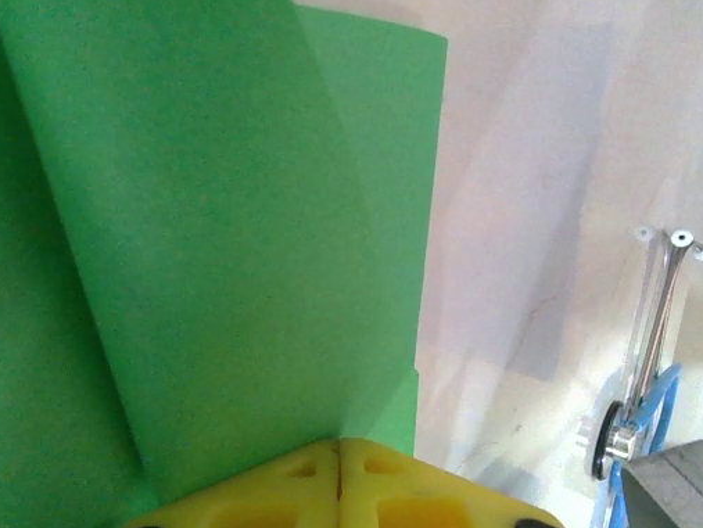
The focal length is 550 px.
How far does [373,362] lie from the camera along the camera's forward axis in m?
0.10

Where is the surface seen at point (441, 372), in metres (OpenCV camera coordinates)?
(0.021, 0.026, 0.131)

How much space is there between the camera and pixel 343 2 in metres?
0.08

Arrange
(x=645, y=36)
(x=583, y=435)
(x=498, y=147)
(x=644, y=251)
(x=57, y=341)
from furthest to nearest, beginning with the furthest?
(x=644, y=251), (x=583, y=435), (x=645, y=36), (x=498, y=147), (x=57, y=341)

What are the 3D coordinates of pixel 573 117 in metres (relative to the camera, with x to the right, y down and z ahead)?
(0.068, -0.045, 0.170)

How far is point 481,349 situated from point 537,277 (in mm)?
39

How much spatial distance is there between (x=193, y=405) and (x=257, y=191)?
29mm

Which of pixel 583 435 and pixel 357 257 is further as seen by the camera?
pixel 583 435

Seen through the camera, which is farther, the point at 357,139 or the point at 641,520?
the point at 641,520

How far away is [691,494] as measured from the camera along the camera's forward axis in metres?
0.12

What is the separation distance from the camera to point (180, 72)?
0.06m

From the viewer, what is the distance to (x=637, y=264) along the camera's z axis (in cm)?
29.7

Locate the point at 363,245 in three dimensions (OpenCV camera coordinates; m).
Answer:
(0.002, -0.003, 0.092)

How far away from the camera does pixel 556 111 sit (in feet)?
0.52

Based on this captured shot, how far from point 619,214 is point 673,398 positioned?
32.8cm

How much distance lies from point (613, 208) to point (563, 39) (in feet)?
0.34

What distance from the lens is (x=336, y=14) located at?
0.08 m

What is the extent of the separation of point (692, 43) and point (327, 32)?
0.31 meters

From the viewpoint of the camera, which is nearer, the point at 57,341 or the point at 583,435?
the point at 57,341

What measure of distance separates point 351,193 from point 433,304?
0.04m

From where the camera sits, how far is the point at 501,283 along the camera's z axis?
0.15m

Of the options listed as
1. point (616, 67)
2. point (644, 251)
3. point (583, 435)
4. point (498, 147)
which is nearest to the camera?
point (498, 147)

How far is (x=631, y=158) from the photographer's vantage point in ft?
0.79
